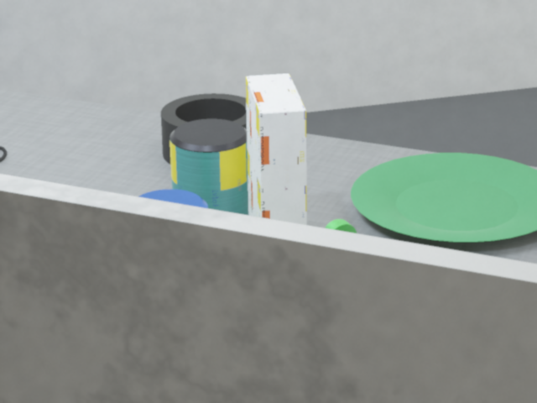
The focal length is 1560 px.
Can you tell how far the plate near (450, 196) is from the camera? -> 1.56 metres.
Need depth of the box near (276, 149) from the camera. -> 1.31 metres.
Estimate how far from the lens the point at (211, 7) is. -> 3.85 metres.
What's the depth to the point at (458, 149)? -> 3.80 metres.
